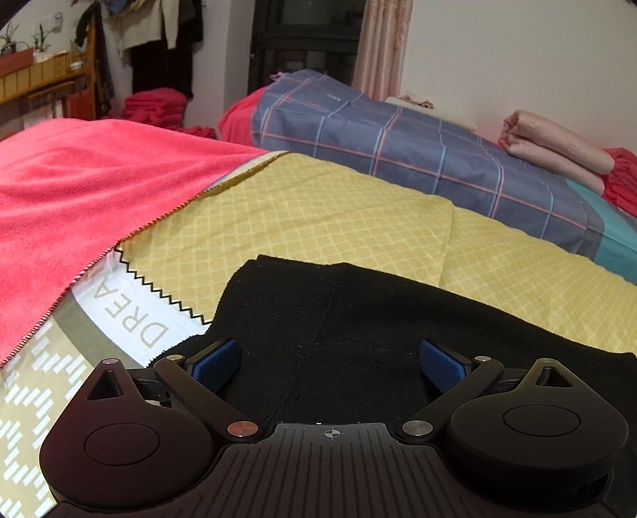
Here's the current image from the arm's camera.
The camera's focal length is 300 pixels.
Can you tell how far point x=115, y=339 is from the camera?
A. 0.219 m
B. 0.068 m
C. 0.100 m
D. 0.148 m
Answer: D
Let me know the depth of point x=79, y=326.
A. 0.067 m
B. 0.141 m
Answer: B
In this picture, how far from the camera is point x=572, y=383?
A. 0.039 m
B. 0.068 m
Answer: B
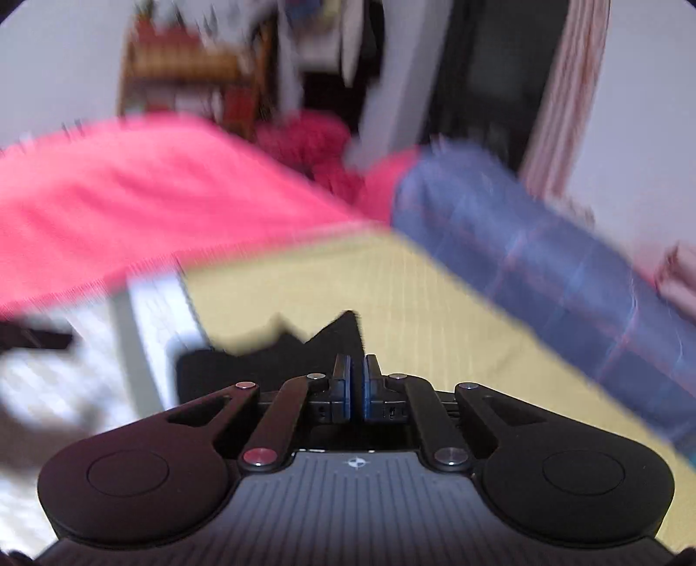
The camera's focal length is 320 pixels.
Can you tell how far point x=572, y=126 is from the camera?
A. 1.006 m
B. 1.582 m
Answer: A
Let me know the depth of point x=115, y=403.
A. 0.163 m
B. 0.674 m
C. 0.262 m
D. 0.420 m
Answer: A
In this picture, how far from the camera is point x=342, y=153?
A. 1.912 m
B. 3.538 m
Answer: A
